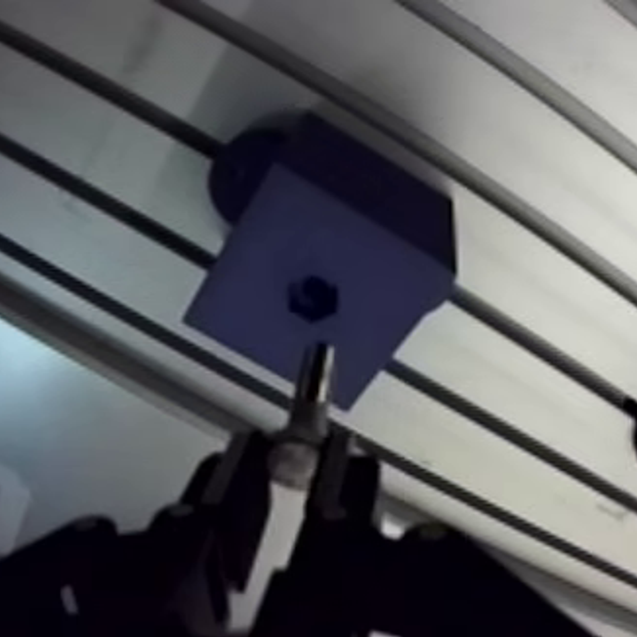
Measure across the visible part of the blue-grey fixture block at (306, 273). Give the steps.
Physical size ≈ 9.5 cm
Opposite edges: (256, 361), (375, 154)
Size in the image = √((375 - 256)² + (361 - 154)²) = 239 px
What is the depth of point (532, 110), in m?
0.293
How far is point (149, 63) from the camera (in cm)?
27.8
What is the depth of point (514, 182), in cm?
31.1
